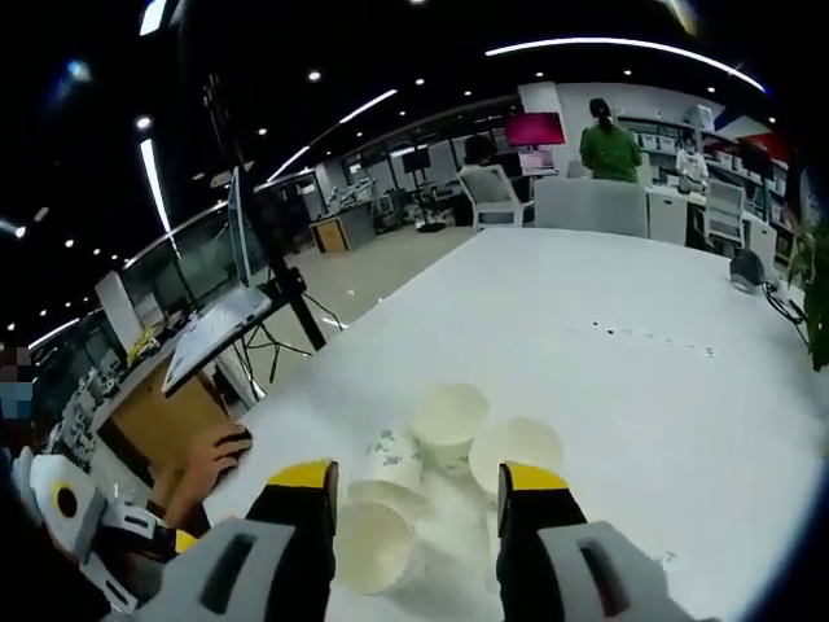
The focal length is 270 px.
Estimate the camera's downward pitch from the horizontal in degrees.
28
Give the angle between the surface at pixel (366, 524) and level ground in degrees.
24
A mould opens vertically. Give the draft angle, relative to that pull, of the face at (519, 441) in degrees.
84
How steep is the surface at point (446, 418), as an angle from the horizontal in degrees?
1
